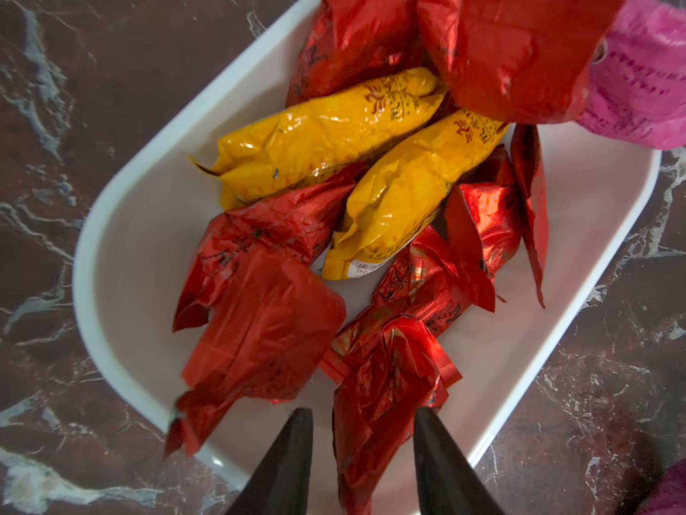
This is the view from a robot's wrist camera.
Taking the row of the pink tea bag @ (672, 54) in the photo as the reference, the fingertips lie below it.
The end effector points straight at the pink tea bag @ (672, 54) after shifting 107 millimetres to the right and 101 millimetres up.
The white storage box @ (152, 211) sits 104 millimetres from the camera.
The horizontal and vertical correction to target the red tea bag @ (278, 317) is 25 millimetres to the left and 33 millimetres up.
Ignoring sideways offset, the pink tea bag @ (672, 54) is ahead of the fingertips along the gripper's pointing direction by 56 millimetres.
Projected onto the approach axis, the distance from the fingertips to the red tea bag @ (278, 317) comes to 8 millimetres.
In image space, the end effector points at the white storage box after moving up.
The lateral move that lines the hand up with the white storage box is 76 millimetres to the left.
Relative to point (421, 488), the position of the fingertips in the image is higher.
